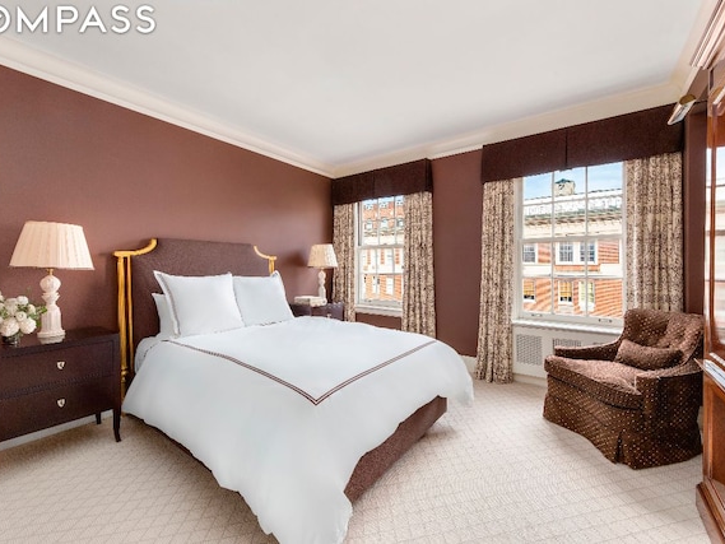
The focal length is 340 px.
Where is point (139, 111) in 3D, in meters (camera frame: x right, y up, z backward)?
(-2.06, 1.47, -3.03)

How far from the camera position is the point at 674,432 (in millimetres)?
2229

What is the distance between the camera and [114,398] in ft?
7.74

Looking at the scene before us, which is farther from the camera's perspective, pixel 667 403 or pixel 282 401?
pixel 667 403

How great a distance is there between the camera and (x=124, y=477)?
78.8 inches

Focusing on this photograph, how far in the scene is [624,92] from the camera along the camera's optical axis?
312cm

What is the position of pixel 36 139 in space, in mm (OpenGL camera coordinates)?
(-2452, 993, -2447)

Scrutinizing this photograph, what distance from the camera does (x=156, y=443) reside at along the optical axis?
2.39m

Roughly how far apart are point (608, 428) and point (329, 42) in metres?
3.23

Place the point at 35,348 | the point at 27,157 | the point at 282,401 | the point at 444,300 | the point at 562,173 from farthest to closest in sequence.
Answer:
1. the point at 444,300
2. the point at 562,173
3. the point at 27,157
4. the point at 35,348
5. the point at 282,401

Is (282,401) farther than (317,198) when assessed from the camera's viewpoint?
No

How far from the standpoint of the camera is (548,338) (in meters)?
3.59

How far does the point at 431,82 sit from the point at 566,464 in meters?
3.02

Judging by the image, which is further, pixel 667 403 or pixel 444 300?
pixel 444 300

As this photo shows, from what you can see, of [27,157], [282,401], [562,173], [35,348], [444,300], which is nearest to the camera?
[282,401]

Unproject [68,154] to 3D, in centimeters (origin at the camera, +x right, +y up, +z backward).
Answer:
(-236, 93, -261)

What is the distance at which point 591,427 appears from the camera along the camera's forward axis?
2.45 meters

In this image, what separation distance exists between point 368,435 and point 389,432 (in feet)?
0.66

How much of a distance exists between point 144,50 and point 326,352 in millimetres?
2523

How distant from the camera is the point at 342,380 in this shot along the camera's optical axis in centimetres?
177

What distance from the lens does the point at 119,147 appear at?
291 cm

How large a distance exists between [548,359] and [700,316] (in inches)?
41.7

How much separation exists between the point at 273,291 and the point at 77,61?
2.41 metres
